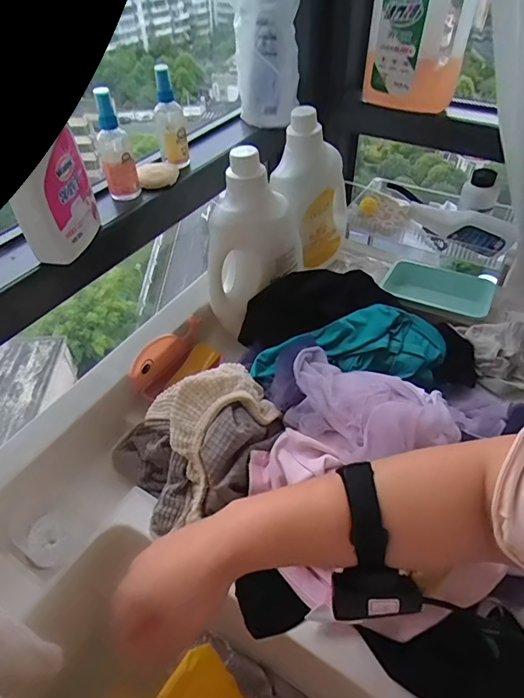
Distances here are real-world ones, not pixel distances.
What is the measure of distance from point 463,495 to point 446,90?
742 millimetres

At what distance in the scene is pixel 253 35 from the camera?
0.71m

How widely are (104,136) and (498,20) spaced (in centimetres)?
58.1

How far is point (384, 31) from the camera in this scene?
78.2cm

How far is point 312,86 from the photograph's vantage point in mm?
911

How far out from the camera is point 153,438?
2.021 ft

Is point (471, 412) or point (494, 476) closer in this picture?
point (494, 476)

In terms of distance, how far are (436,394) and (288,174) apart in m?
0.41

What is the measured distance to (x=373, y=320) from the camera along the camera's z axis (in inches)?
25.57

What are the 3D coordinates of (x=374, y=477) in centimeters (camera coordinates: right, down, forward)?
(9.1, 10.4, 37.2)

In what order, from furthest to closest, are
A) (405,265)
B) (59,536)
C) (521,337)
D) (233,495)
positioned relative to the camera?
(405,265)
(521,337)
(59,536)
(233,495)

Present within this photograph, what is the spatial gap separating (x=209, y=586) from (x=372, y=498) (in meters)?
0.15

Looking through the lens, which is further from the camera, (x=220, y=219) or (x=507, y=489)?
(x=220, y=219)

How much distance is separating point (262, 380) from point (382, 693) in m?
0.36

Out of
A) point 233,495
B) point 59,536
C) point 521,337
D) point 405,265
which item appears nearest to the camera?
point 233,495

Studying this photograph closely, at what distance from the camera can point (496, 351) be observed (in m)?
0.67

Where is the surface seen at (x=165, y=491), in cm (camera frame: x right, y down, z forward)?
(-11.4, 16.8, 54.5)

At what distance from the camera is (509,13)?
0.62 metres

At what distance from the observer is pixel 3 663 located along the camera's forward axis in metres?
0.40

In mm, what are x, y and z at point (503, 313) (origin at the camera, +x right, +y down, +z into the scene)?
(400, -58, 764)

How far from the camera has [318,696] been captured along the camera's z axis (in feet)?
1.74

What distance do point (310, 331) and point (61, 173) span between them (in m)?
0.36

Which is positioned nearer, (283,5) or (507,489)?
(507,489)
